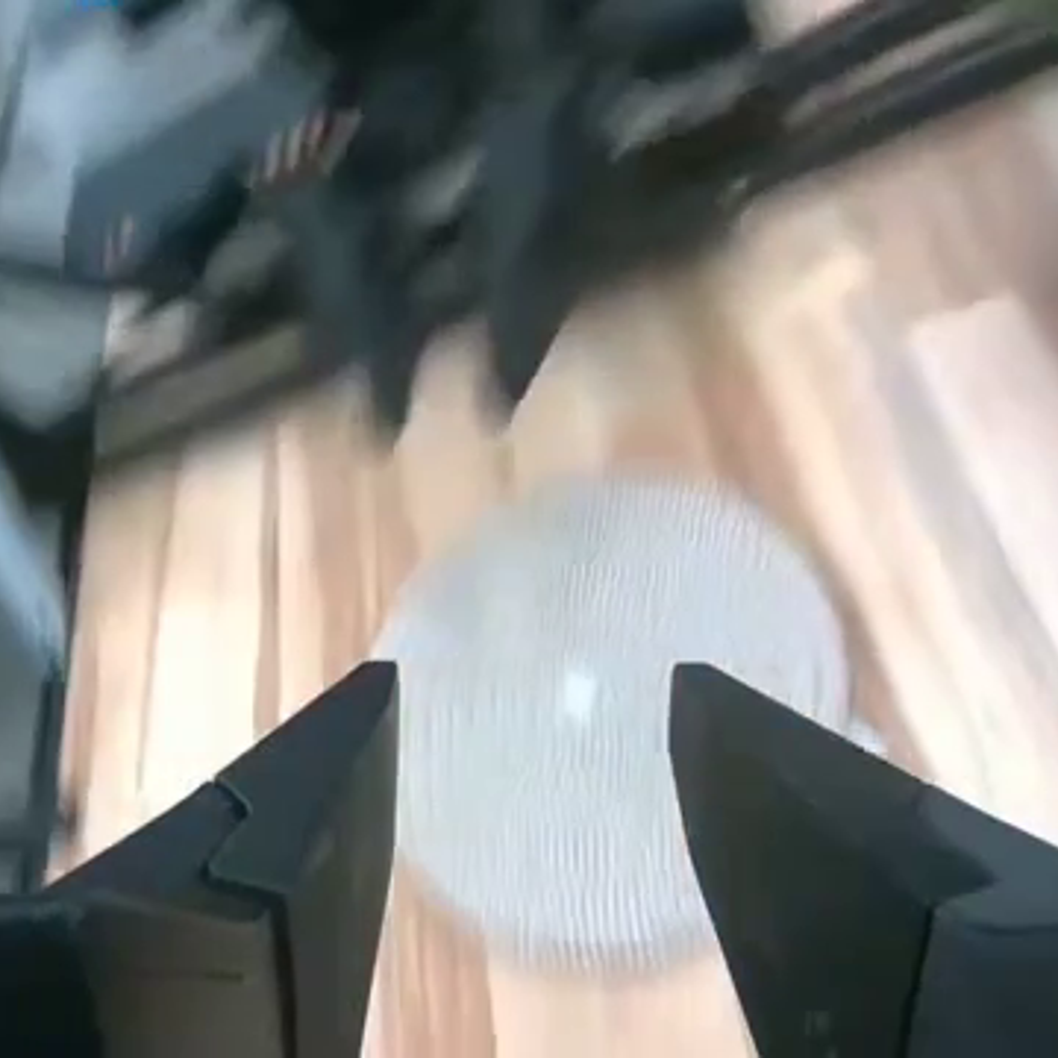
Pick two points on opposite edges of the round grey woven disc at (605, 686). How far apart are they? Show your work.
Real size ≈ 19.5 cm
Endpoints: (461, 914), (727, 495)
Apparent size = √((727 − 461)² + (914 − 495)²) = 496 px
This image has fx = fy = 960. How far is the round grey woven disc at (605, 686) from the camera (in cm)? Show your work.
Depth = focal length × real size / apparent size = 960 × 19.5 / 496 = 37.7 cm
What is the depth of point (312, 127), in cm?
27.0
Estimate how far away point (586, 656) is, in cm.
38.6
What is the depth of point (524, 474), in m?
0.450
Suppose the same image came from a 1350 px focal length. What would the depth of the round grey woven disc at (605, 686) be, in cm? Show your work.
Depth = focal length × real size / apparent size = 1350 × 19.5 / 496 = 53.1 cm
